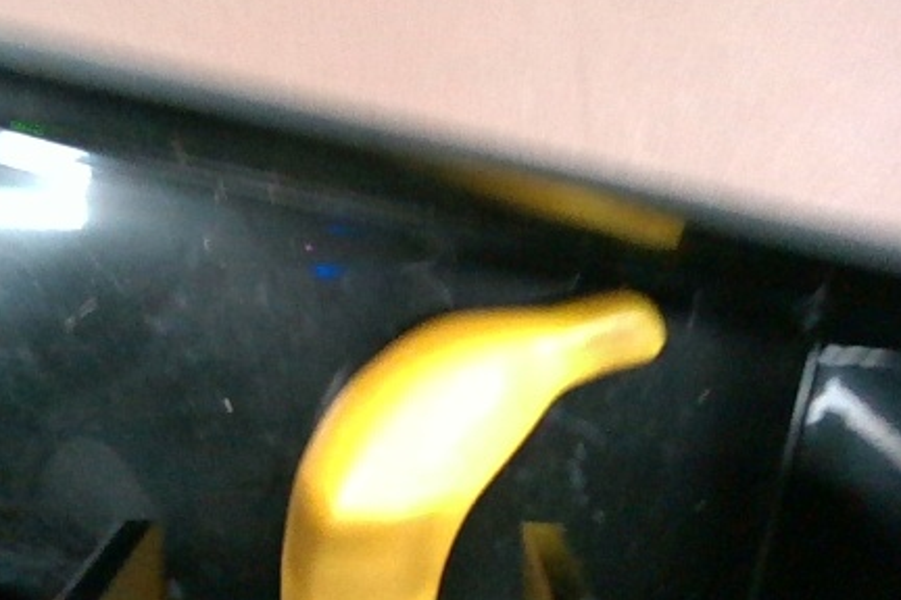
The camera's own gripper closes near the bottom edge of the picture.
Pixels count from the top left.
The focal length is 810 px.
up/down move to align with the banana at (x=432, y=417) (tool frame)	Up by 3.4 centimeters
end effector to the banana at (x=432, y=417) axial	0.5 centimeters
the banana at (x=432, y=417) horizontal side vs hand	Right
